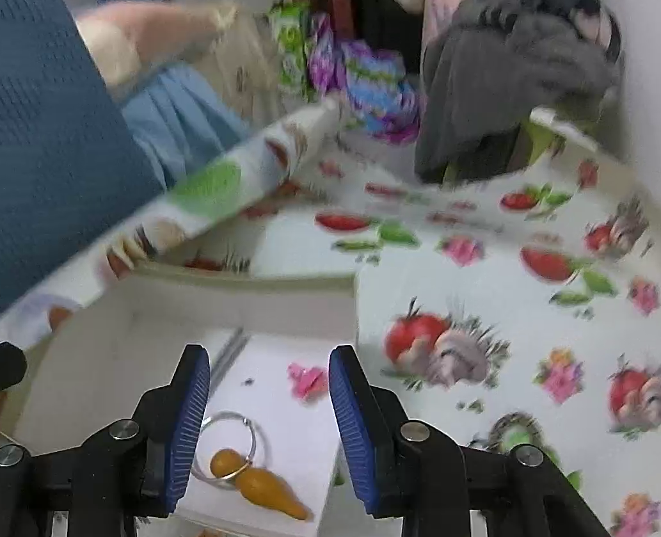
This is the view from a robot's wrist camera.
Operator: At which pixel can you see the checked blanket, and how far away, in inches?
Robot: I can't see the checked blanket here.
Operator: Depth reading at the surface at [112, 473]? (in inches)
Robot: About 2.3 inches
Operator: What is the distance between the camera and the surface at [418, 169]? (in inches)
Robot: About 39.2 inches
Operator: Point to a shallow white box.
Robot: [114, 340]
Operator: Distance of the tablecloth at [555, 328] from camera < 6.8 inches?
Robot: Nope
